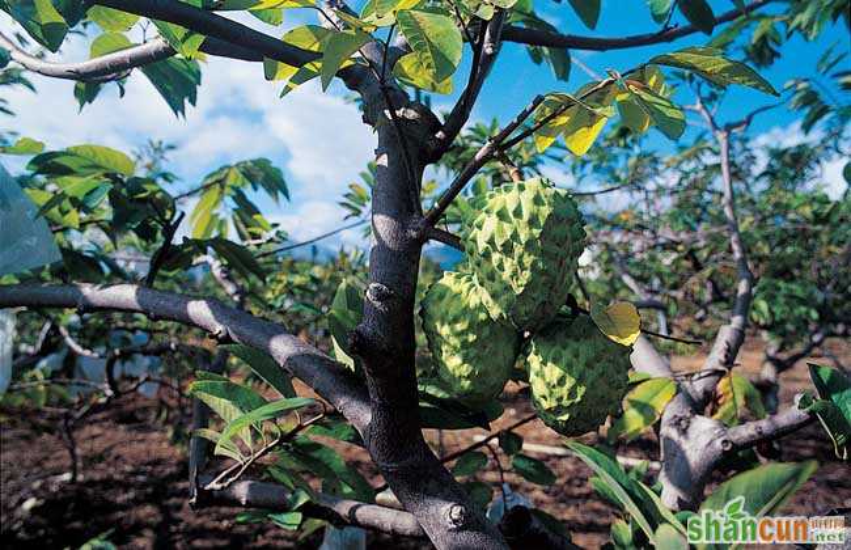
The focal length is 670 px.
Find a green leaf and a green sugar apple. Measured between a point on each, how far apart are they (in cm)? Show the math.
Green leaf: pixel (715, 67), depth ≈ 45.3 cm
Green sugar apple: pixel (525, 250), depth ≈ 53.5 cm
Gap across the image ≈ 16.7 cm
Depth gap = 53.5 - 45.3 = 8.2 cm
Straight-line distance = √(gap across the image² + depth gap²) = √(16.7² + 8.2²) = 18.6 cm
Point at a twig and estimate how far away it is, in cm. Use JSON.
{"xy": [257, 456], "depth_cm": 56.7}
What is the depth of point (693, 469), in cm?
75.8
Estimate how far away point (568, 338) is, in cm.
57.2
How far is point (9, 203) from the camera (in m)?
0.794
